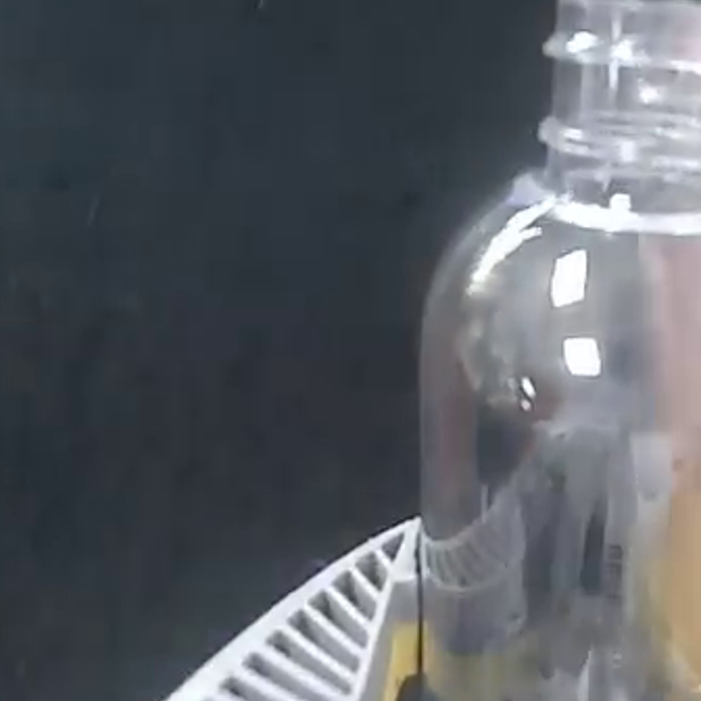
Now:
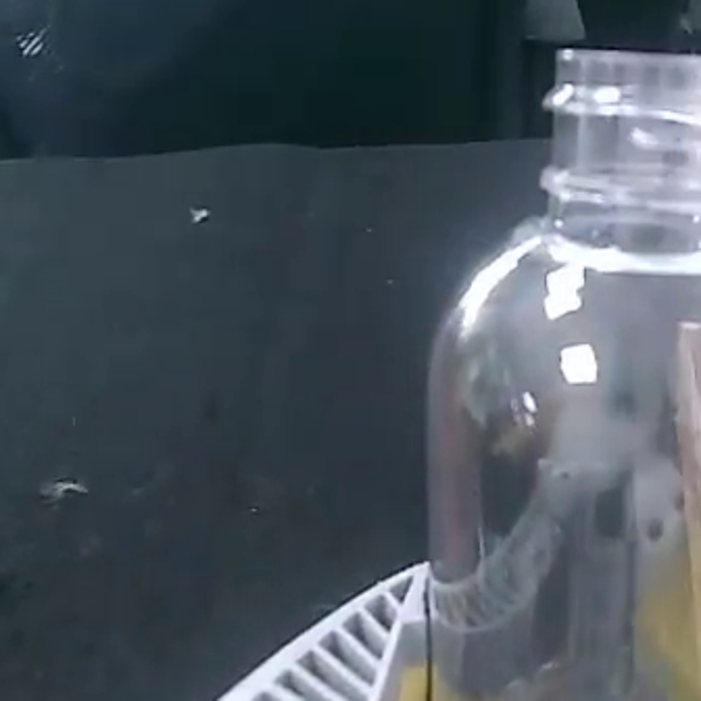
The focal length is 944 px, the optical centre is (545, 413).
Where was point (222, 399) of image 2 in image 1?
[78, 185]
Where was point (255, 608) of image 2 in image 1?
[146, 463]
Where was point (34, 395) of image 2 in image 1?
out of view
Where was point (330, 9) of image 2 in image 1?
out of view
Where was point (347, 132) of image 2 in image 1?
out of view
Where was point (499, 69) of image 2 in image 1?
out of view
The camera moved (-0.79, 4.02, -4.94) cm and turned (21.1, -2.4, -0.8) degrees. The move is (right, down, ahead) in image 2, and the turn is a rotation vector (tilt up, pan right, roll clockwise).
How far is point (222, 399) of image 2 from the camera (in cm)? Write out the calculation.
In image 1: (78, 185)
Lens distortion: small
Without the rotation = (78, 185) rotated by (-21.1, 2.4, 0.8) degrees = (136, 533)
Shift in y = 533 − 399 = 134 px
Pixels from centre = 533 − 413 = 120 px
Depth = (focal length × move down − pixels from centre × move ahead) ÷ shift = (944 × 4.02 − 120 × (-4.94)) ÷ 134 = (3794.88 − (-592.8)) ÷ 134 = 4387.68 ÷ 134 = 32.7 cm
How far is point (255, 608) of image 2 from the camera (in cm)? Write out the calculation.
In image 1: (146, 463)
Lens distortion: small
Without the rotation = (146, 463) rotated by (-21.1, 2.4, 0.8) degrees = (155, 826)
Shift in y = 826 − 608 = 218 px
Pixels from centre = 826 − 413 = 413 px
Depth = (focal length × move down − pixels from centre × move ahead) ÷ shift = (944 × 4.02 − 413 × (-4.94)) ÷ 218 = (3794.88 − (-2040.22)) ÷ 218 = 5835.1 ÷ 218 = 26.8 cm
